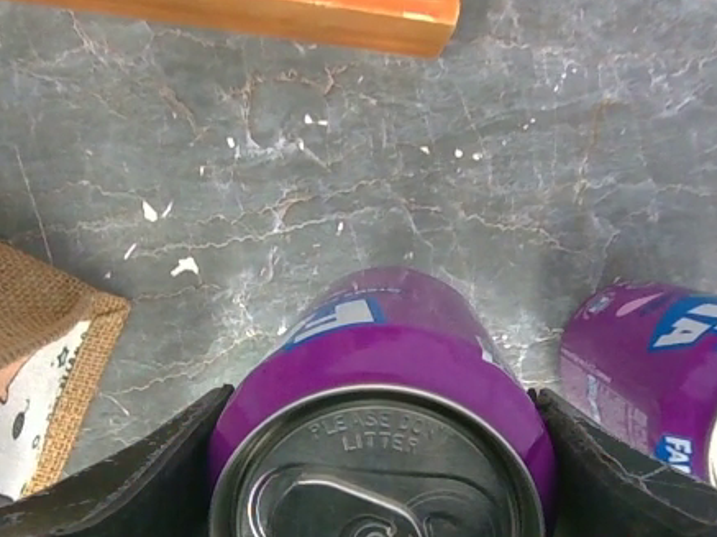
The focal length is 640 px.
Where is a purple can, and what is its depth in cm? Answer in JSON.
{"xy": [381, 452], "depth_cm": 9.9}
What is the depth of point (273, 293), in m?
0.26
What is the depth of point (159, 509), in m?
0.09
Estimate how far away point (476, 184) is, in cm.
25.8
